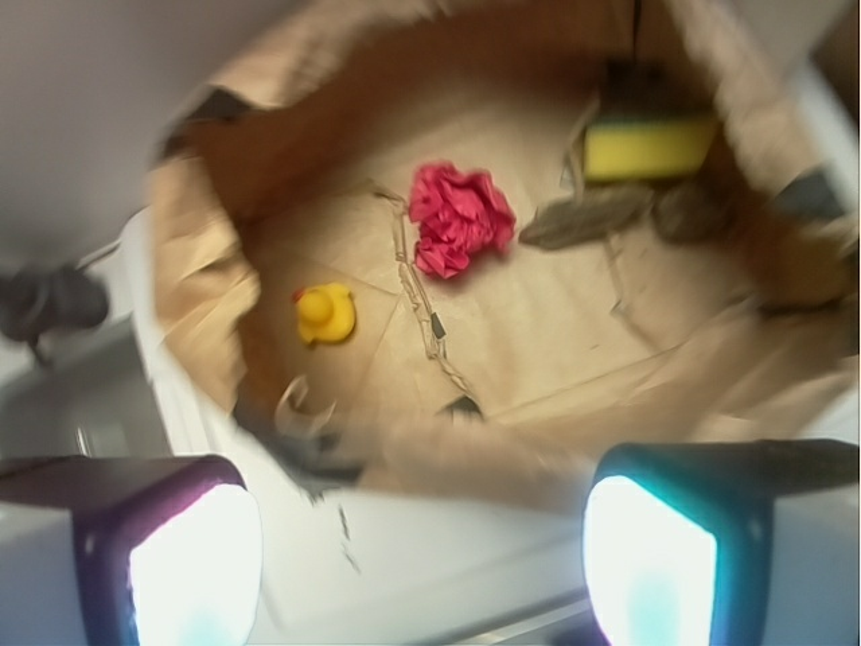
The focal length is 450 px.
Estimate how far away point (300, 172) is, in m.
0.258
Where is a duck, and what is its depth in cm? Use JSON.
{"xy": [324, 306], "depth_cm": 23.3}
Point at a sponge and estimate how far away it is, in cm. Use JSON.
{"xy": [650, 147], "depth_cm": 21.0}
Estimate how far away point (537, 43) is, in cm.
21.9
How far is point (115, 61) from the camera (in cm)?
19.5
